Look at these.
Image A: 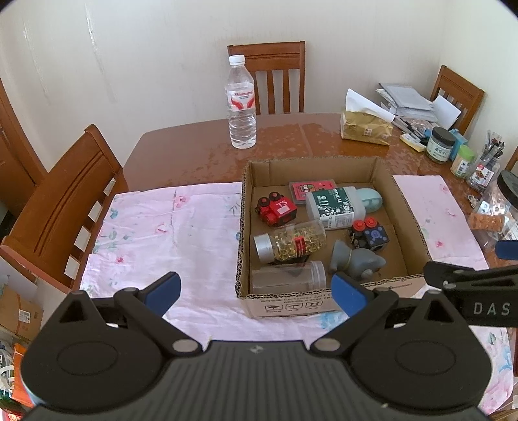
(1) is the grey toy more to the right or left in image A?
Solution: Right
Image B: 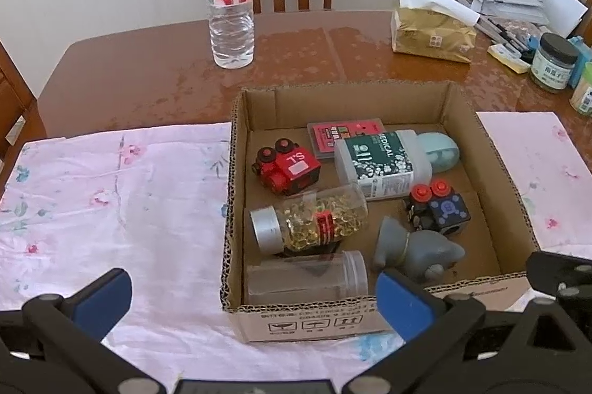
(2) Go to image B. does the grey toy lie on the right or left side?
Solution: Right
